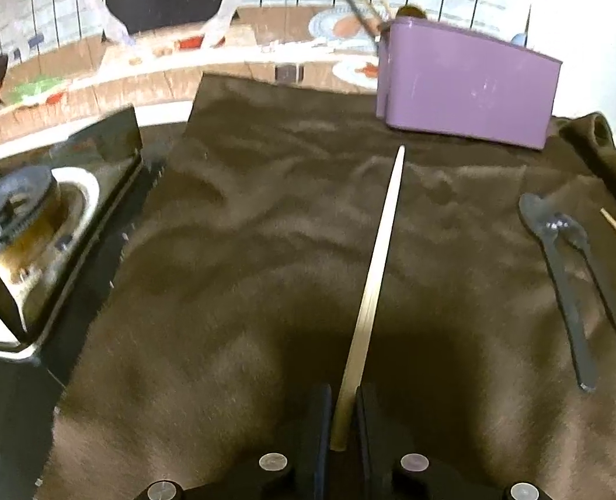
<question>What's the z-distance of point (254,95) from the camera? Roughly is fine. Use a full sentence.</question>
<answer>The distance between the camera and point (254,95) comes out to 356 mm.</answer>
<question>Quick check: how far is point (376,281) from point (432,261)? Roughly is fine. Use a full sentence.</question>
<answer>Taking depth into account, point (376,281) and point (432,261) are 39 mm apart.</answer>
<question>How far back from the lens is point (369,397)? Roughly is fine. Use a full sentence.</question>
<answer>The camera is separated from point (369,397) by 103 mm.</answer>
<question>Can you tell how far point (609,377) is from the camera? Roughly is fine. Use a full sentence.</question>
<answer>The range from the camera to point (609,377) is 136 mm.</answer>
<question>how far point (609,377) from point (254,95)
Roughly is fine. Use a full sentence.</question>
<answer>From point (609,377) to point (254,95) it is 388 mm.</answer>
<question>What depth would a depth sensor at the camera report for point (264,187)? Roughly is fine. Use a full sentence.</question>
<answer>From the lens, point (264,187) is about 237 mm away.</answer>
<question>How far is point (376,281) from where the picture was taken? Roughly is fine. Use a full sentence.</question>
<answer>Point (376,281) appears at a camera distance of 185 mm.</answer>
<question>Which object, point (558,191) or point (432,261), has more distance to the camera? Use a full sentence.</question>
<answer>Between point (432,261) and point (558,191), the one that lies farther from the camera is point (558,191).</answer>
